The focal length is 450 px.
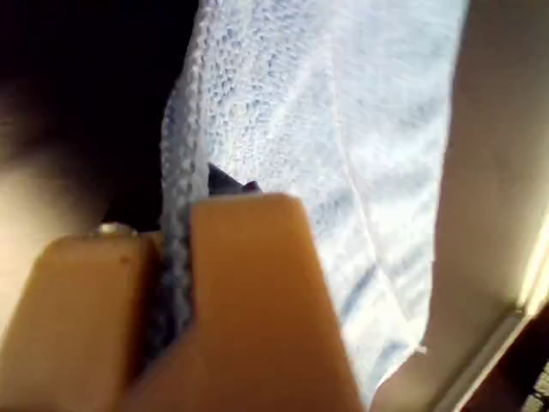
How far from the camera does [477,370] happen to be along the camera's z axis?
62.8cm

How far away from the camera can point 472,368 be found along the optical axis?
0.627 m
